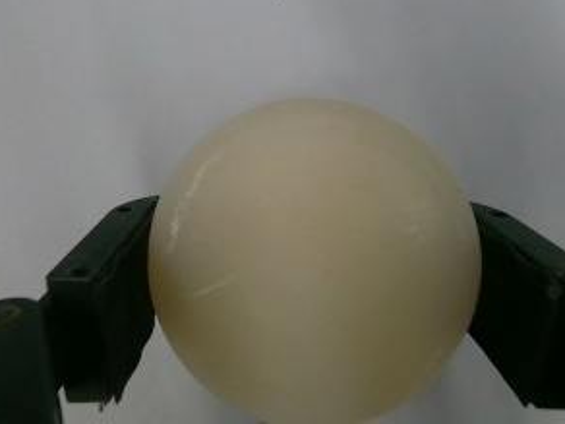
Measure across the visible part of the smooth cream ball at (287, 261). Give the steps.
Actual span ≈ 5.3 cm
Endpoints: (149, 261), (478, 261)
Span in the image = 478 - 149 = 329 px
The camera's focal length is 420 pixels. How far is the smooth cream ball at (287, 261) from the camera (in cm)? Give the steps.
Distance = focal length · actual span / span in the image = 420 · 5.3 / 329 = 6.8 cm
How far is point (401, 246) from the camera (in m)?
0.07
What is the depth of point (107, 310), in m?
0.06
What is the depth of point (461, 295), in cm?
6.8
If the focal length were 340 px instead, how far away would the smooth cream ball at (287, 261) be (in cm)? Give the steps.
Distance = focal length · actual span / span in the image = 340 · 5.3 / 329 = 5.5 cm
